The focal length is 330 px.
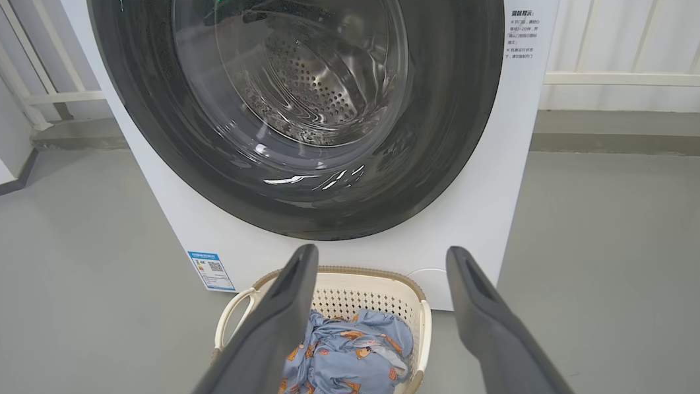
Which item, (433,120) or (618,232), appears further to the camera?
(618,232)

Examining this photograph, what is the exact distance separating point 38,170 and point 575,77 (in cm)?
200.2

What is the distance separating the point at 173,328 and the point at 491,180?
62.1 cm

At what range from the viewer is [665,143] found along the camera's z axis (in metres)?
0.960

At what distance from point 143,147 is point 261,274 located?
28.3 centimetres

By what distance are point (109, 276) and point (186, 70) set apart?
23.49 inches

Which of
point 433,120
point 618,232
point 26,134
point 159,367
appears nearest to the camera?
point 433,120

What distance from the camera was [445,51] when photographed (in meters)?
0.317

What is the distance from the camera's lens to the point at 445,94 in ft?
1.107

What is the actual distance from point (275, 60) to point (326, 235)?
24.8 cm

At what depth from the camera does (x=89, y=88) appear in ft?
4.335

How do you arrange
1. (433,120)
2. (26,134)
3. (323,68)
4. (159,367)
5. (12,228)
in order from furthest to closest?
(26,134)
(12,228)
(159,367)
(323,68)
(433,120)

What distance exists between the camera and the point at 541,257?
26.34 inches

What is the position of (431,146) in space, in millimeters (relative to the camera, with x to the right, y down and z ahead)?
(93, -57, 366)

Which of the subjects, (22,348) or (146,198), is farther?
(146,198)

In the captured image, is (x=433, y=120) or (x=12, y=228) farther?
(x=12, y=228)

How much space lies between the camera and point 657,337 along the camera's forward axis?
0.487 metres

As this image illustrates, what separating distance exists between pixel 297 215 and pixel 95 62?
32.8 centimetres

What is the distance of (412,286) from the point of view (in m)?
0.481

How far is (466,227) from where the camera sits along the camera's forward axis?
45.5 centimetres

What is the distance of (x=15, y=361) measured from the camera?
59.5 cm

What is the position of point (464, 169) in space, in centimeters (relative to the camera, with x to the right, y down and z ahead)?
(14.7, -3.4, 40.8)

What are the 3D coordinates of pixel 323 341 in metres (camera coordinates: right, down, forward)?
(-0.039, 0.218, 0.489)
